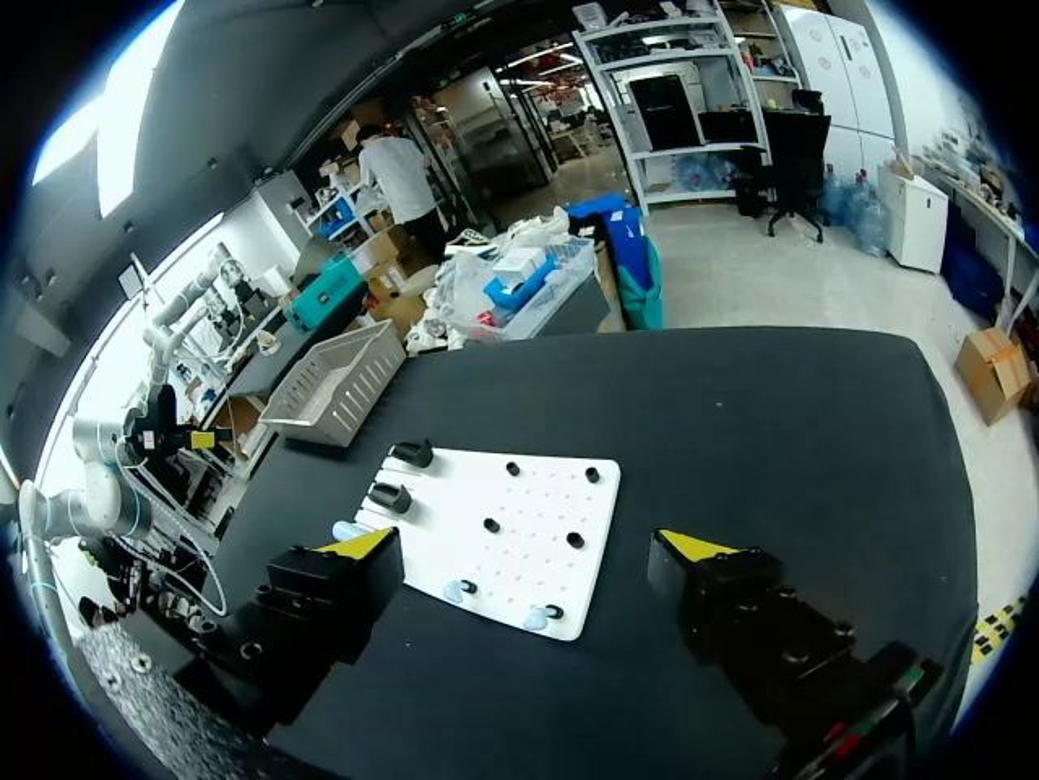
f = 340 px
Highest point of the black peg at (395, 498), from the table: 40 mm.
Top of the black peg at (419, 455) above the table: 37 mm.
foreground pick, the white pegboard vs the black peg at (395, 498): The white pegboard.
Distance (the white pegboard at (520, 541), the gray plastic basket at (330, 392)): 621 mm.
